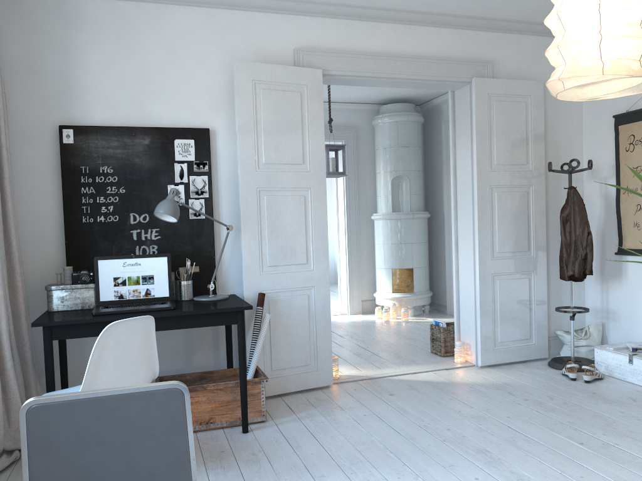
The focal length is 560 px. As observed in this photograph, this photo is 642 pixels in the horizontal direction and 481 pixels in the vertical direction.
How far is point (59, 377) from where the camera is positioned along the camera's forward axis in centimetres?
364

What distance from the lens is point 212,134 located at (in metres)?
3.89

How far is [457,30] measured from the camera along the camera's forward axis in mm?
4461

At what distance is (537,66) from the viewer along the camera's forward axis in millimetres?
4705

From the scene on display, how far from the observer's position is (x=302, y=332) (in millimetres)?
4025

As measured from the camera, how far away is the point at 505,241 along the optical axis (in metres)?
4.56

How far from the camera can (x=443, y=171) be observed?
23.6 ft

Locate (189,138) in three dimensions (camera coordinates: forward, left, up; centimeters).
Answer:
(379, 90, 77)

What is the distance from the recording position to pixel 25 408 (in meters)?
1.41

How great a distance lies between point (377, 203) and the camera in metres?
7.36

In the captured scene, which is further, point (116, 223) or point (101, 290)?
point (116, 223)

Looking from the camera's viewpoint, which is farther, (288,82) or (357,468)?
(288,82)

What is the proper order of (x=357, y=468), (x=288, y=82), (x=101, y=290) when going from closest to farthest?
(x=357, y=468) < (x=101, y=290) < (x=288, y=82)

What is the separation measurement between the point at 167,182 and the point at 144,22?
3.56 feet

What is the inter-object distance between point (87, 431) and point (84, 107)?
9.00ft

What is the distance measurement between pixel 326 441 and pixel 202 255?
5.01 feet

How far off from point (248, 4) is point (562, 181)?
2978 millimetres

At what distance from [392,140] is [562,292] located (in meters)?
3.07

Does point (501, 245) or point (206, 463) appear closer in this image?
point (206, 463)

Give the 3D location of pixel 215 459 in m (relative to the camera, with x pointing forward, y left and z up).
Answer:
(2.93, 0.56, -1.10)

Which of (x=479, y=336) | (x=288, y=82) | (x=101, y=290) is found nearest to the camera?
(x=101, y=290)

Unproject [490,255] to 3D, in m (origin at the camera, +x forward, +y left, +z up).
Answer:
(4.52, -1.38, -0.04)

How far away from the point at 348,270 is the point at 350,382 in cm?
326
